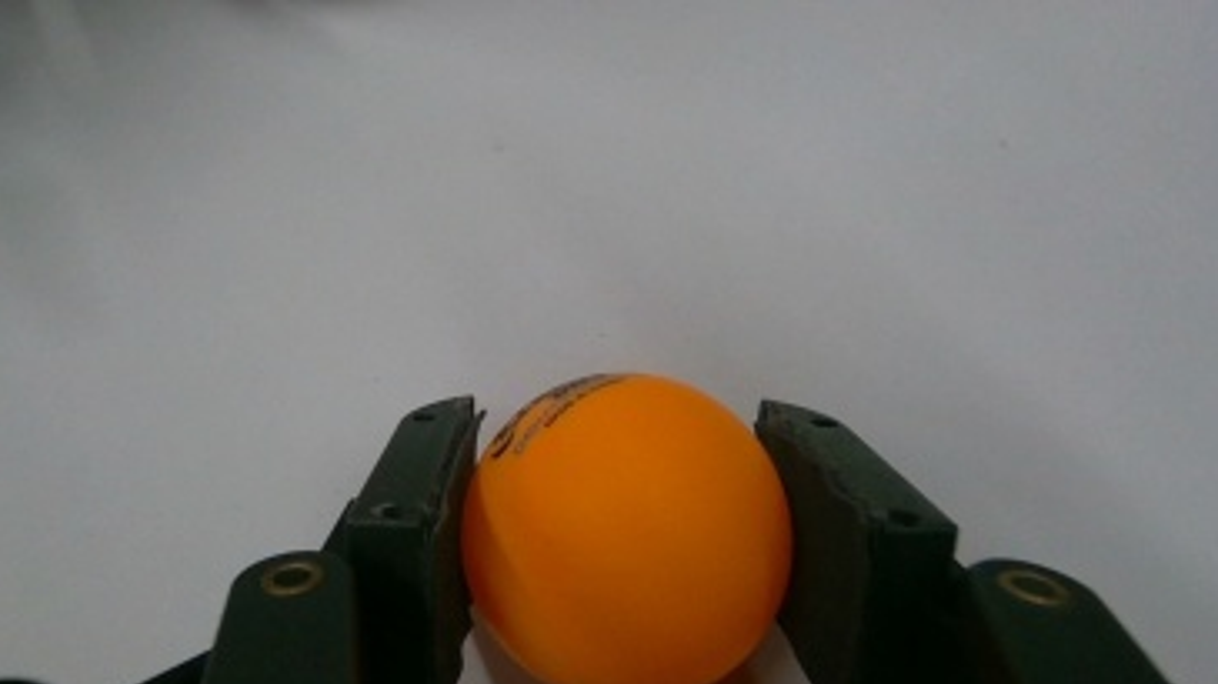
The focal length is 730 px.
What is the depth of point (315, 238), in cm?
14.7
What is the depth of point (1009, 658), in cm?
5.5
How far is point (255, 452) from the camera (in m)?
0.12
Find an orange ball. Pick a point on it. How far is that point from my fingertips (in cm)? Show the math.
Where the fingertips would meet: at (599, 455), depth: about 11.2 cm
Orange ball: at (625, 525), depth: about 6.2 cm
Ahead = object depth - fingertip depth = 6.2 - 11.2 = -5.0 cm
Right of the fingertips: about -0.2 cm
Down from the fingertips: about 0.2 cm
Total distance = sqrt(ahead^2 + right^2 + down^2) = sqrt((-5.0)^2 + (-0.2)^2 + 0.2^2) = 5.0 cm
